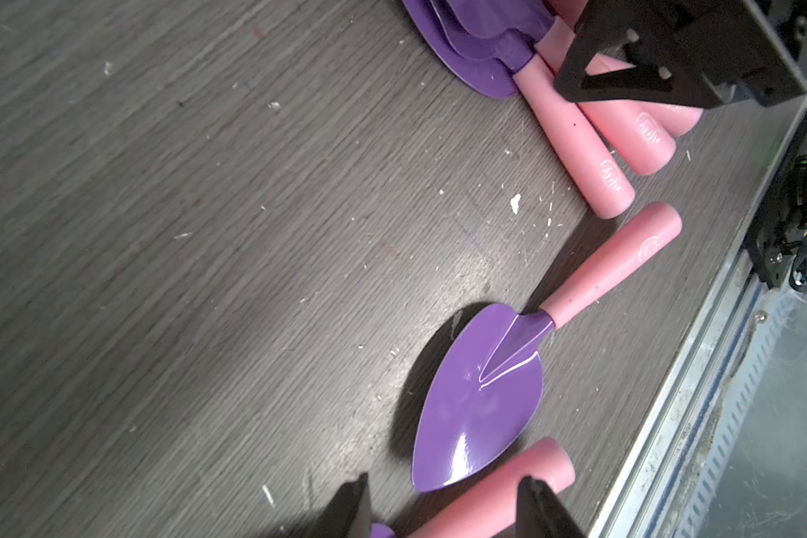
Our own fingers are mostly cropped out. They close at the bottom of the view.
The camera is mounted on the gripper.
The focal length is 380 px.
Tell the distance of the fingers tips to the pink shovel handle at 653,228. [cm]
about 20.3 centimeters
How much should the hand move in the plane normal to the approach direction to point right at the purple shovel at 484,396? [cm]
right: 2.7 centimeters, down: 5.5 centimeters
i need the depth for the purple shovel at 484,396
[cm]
about 20.9 centimeters
